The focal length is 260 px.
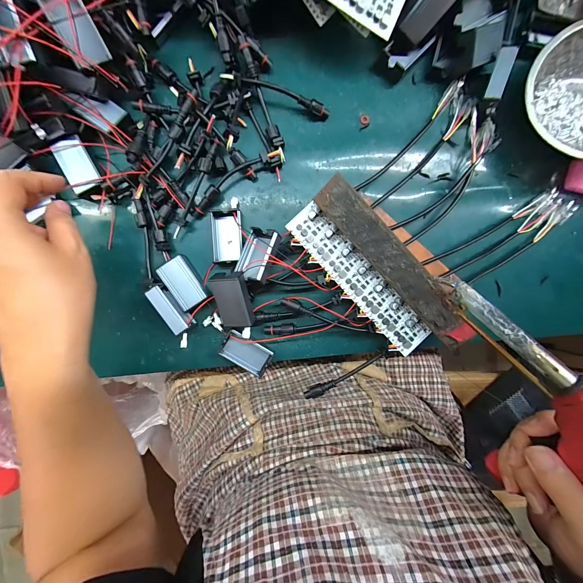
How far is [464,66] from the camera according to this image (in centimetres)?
25.0

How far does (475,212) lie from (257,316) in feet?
0.827

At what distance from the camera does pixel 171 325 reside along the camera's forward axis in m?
0.247

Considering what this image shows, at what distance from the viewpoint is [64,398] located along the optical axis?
188 mm

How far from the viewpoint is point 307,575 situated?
163 mm

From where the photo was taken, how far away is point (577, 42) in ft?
0.813

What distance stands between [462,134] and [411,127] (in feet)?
0.177

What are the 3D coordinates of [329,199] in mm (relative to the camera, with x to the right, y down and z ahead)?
(33, -81, 234)

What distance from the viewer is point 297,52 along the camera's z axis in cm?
26.3

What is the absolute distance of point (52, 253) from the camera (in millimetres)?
184

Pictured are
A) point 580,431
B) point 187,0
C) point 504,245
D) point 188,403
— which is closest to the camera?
point 580,431

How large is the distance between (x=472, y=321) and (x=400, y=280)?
6.4 cm

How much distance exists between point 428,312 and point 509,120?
20.7 cm

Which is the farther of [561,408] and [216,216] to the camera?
[216,216]

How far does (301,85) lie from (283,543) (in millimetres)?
390

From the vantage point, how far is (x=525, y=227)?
0.903 feet

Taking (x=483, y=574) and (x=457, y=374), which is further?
(x=457, y=374)

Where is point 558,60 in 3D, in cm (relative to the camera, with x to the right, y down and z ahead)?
(26.0, -22.5, 25.8)

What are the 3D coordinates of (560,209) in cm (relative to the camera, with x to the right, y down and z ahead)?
(27.6, -8.4, 27.2)

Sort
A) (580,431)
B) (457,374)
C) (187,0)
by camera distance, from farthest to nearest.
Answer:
(457,374) → (187,0) → (580,431)

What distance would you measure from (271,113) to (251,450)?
35.6cm

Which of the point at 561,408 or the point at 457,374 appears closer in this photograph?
the point at 561,408

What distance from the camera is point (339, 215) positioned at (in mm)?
236
